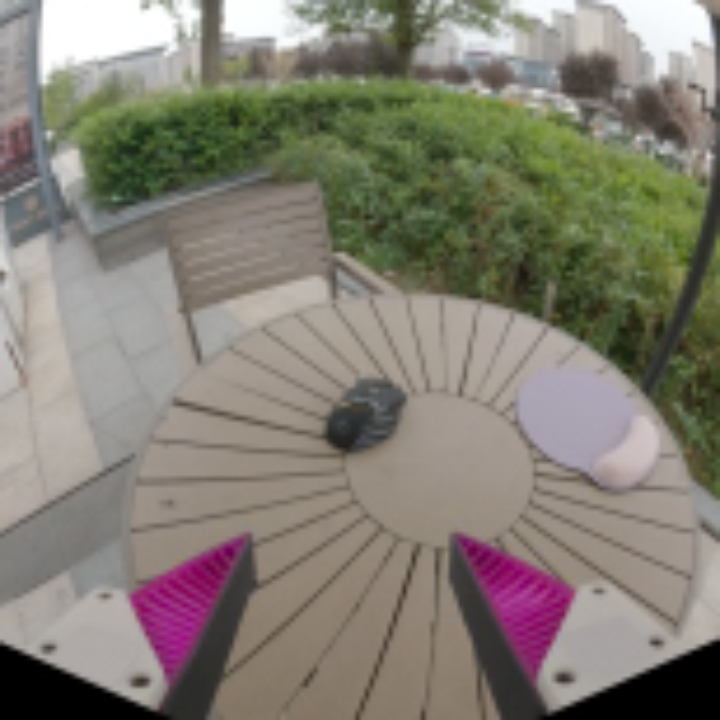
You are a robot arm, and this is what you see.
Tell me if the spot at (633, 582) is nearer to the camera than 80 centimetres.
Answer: Yes
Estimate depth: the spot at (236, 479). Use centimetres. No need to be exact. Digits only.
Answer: 48
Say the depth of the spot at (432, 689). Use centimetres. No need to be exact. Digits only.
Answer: 28
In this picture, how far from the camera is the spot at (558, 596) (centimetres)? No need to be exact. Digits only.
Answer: 9
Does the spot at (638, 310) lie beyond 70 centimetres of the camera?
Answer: Yes
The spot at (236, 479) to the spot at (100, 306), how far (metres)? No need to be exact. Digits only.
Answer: 2.41
